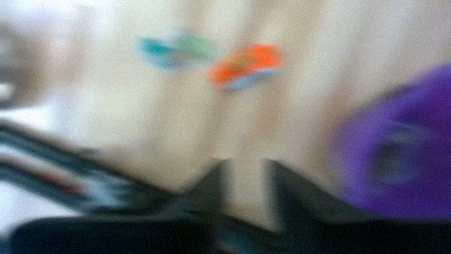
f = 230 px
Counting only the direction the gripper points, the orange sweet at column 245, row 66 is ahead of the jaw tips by 18.3 cm.
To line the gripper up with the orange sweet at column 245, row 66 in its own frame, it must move 3.2 cm up.
